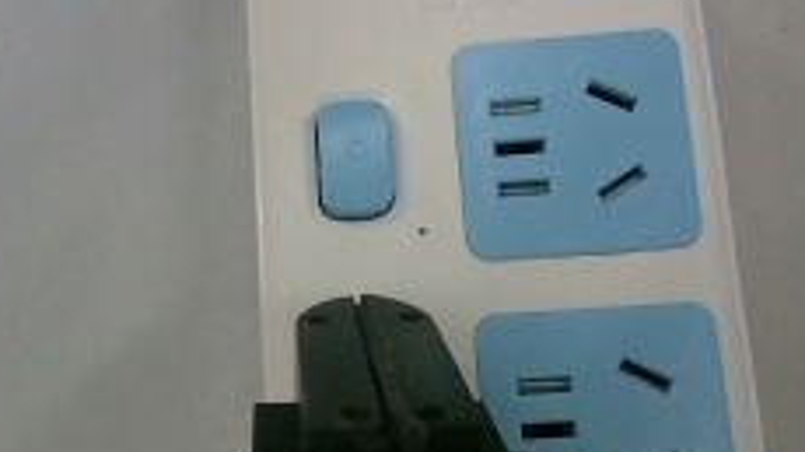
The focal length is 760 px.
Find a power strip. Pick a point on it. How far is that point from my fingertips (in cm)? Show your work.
Where the fingertips would meet: pixel (366, 352), depth ~ 11.2 cm
Power strip: pixel (467, 152), depth ~ 11.4 cm
Ahead = object depth - fingertip depth = 11.4 - 11.2 = 0.2 cm
Right of the fingertips ~ 1.5 cm
Down from the fingertips ~ -3.0 cm
Distance = sqrt(ahead**2 + right**2 + down**2) = sqrt(0.2**2 + 1.5**2 + (-3.0)**2) = 3.4 cm
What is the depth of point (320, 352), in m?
0.086
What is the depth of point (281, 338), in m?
0.111
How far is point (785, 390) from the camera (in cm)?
13.0
